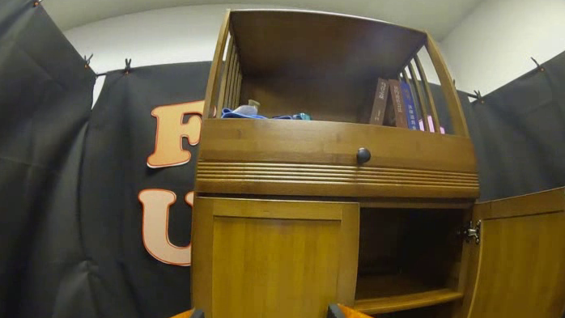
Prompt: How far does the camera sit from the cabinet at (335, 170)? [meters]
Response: about 0.421 m

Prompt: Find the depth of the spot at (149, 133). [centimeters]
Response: about 94.0 cm

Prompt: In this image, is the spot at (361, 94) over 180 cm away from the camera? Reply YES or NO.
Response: NO

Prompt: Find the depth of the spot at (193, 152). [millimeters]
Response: about 909 mm

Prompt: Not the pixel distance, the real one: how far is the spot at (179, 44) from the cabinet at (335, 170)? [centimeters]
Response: about 215.9 cm

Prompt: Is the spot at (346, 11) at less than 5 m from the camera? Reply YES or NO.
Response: YES

